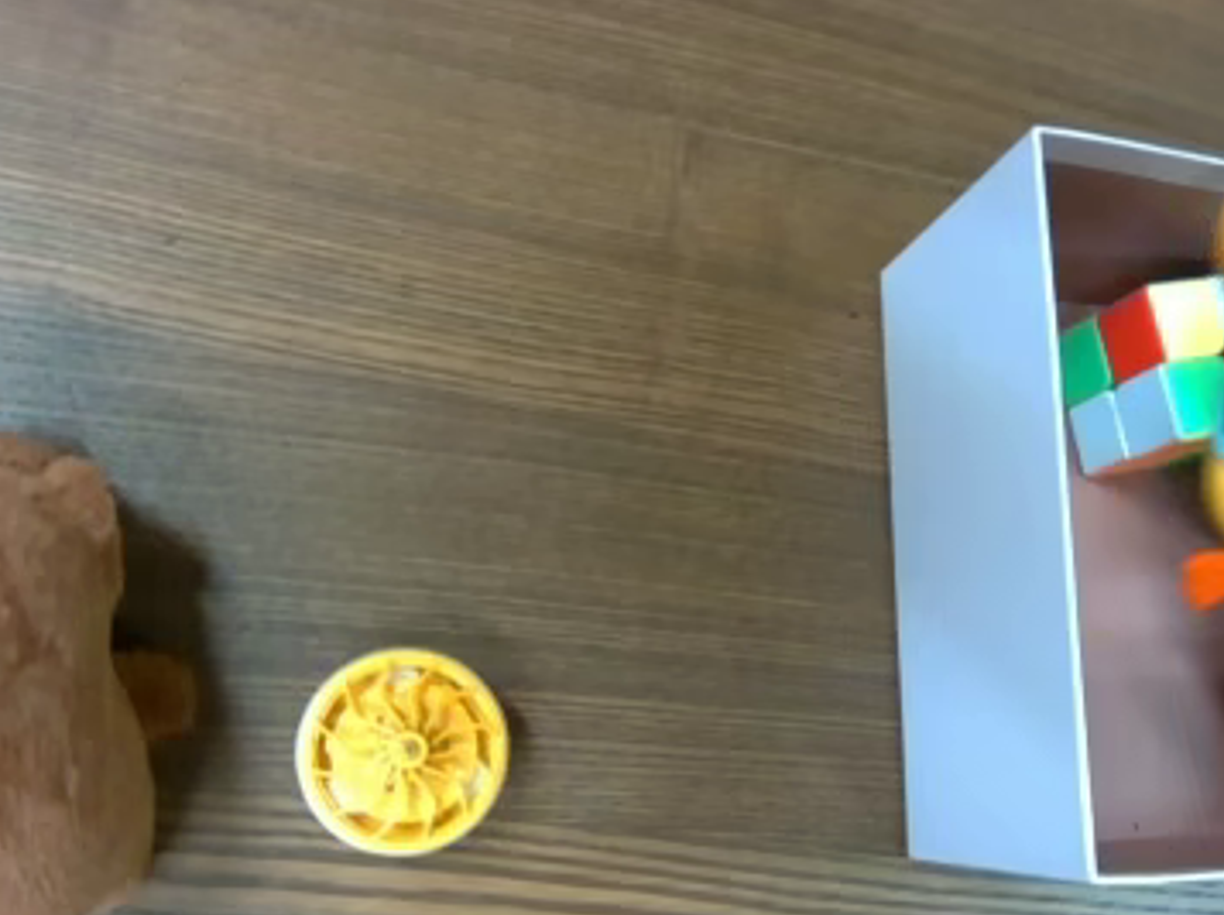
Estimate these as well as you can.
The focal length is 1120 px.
Should the yellow disc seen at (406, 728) be slid right or left to be centred horizontally, assuming the camera doesn't move?
Options: right | left
right
Is the yellow disc less than 10 cm in width?
Options: Yes | No
Yes
